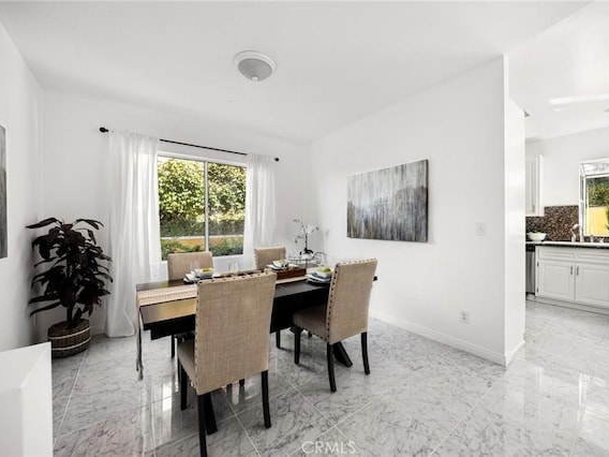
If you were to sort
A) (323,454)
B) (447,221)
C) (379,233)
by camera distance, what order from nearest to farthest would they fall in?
1. (323,454)
2. (447,221)
3. (379,233)

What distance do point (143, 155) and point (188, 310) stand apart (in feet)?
7.98

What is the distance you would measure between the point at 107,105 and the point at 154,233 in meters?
1.56

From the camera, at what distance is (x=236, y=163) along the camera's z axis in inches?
159

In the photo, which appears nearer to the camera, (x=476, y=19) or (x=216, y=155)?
(x=476, y=19)

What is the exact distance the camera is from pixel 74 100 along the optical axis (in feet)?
9.63

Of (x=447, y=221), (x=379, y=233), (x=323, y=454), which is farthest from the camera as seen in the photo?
(x=379, y=233)

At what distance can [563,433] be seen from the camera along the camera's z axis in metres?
1.50

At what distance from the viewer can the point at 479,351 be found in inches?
93.7

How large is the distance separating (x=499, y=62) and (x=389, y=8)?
123cm

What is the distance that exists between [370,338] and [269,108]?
295cm

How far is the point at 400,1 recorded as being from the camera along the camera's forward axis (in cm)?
164

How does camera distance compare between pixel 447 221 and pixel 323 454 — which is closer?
pixel 323 454

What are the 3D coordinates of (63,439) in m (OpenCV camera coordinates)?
(-1.41, 1.24, 1.57)

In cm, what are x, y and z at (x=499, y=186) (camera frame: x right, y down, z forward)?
(170, -37, 222)

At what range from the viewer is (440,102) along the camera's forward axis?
8.71 feet

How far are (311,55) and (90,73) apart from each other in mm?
2096

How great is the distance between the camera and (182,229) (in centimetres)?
365

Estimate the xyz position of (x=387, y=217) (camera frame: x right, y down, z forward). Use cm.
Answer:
(105, -14, 323)

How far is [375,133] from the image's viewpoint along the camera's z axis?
3396 mm

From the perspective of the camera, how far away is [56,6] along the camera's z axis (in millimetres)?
1751

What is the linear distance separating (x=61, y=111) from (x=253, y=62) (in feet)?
7.49

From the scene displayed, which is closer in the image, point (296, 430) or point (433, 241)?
point (296, 430)
